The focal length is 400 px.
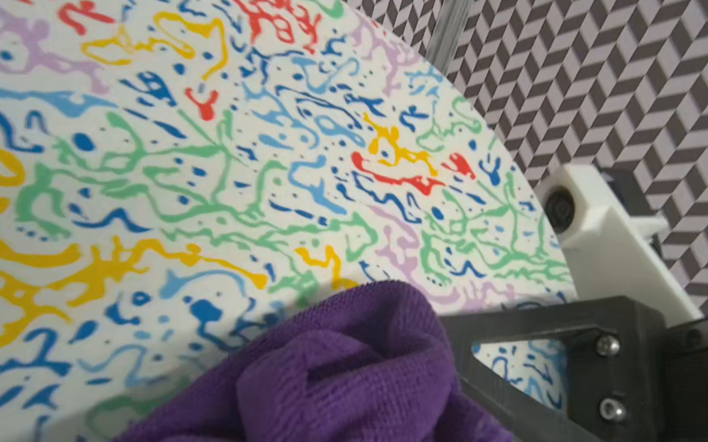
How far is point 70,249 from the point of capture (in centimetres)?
9.0

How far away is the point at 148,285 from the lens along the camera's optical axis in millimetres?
95

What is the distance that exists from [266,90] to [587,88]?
564 mm

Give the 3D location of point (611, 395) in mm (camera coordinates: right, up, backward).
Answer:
(87, -55, -141)

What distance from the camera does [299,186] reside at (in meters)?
0.129

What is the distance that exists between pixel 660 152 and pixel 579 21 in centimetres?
18.8

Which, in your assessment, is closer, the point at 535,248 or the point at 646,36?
the point at 535,248

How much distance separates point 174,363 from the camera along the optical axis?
0.091 m

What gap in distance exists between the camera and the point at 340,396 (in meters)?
0.076

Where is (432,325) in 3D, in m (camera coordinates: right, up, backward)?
(0.019, -0.024, -0.100)

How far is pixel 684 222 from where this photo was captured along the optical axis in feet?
1.775

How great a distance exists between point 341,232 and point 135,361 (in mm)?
68

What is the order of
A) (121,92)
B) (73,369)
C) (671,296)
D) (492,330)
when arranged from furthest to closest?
(671,296) → (492,330) → (121,92) → (73,369)

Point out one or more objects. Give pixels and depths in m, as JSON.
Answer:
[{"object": "round squiggle-patterned plate", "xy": [102, 180], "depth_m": 0.101}]

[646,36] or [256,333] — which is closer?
[256,333]

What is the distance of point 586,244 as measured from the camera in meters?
0.191

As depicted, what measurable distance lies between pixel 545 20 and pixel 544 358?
569mm

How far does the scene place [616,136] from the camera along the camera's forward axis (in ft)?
1.851
